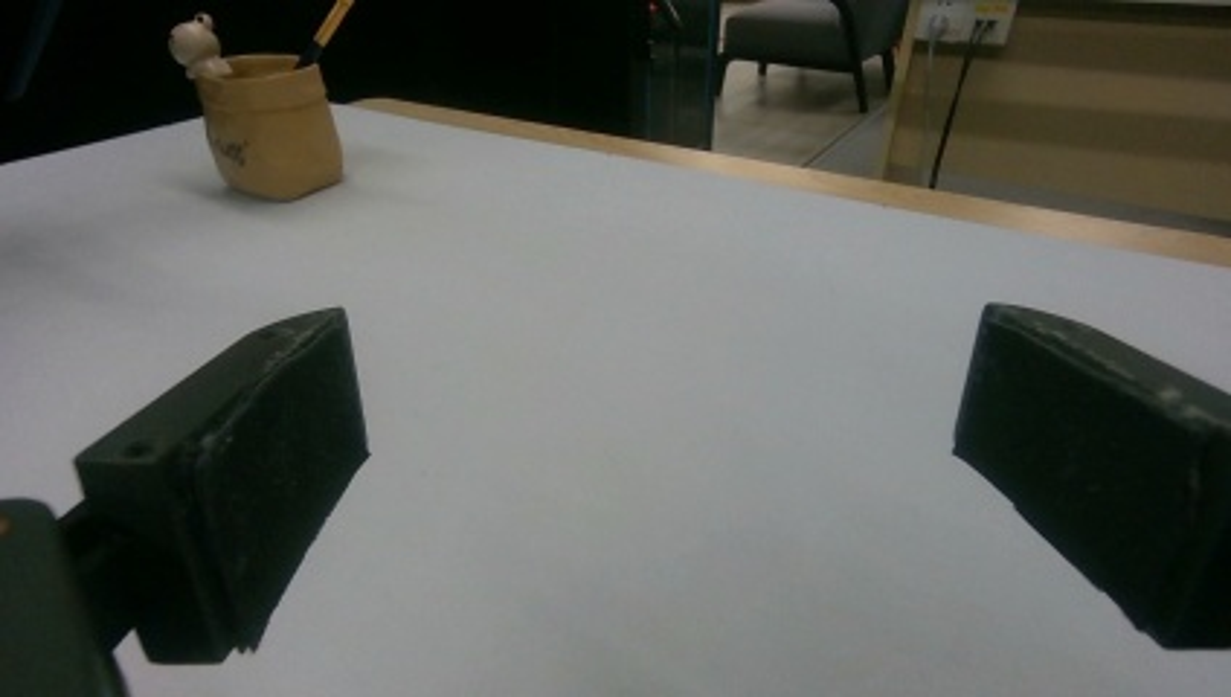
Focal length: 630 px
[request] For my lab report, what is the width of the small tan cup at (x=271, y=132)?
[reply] 3.1 inches wide.
